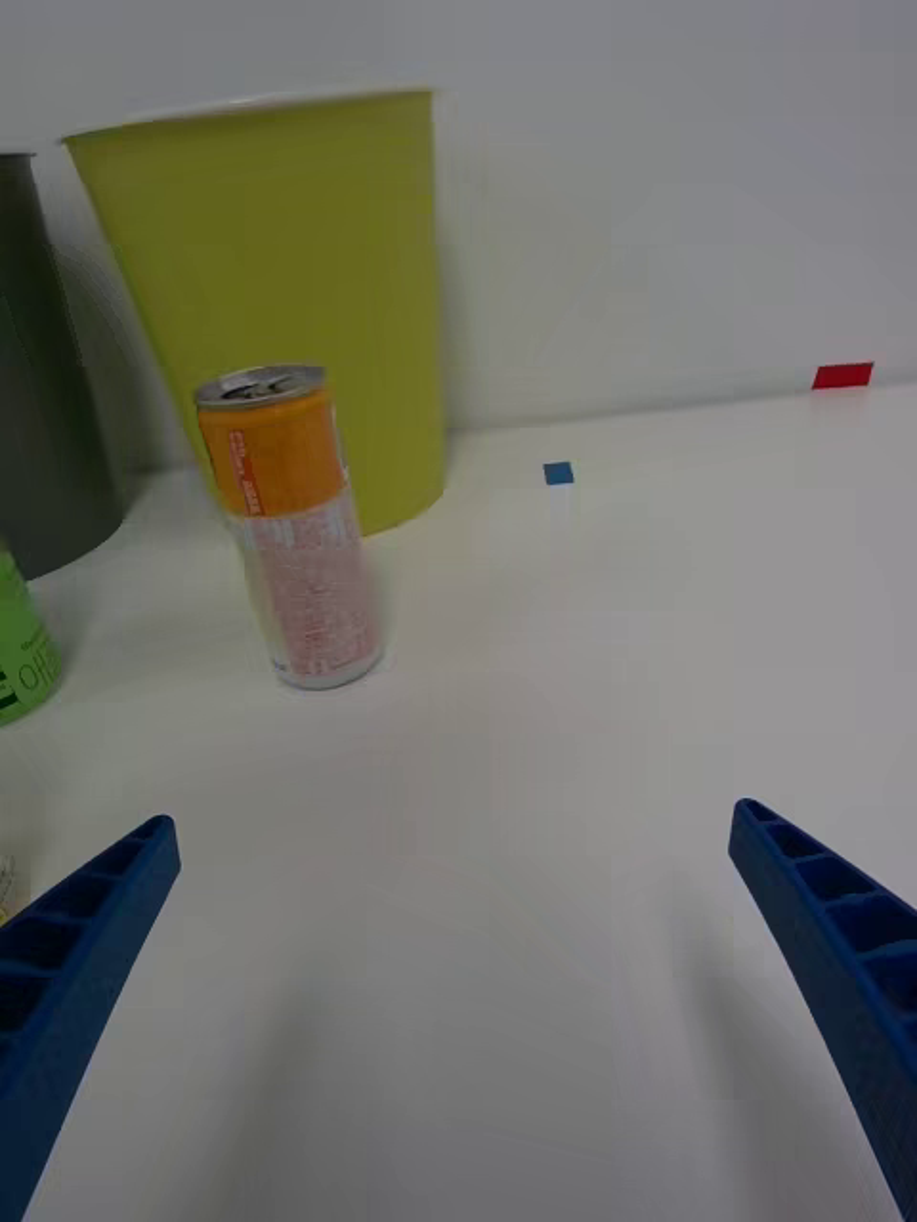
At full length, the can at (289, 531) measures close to 14 centimeters.
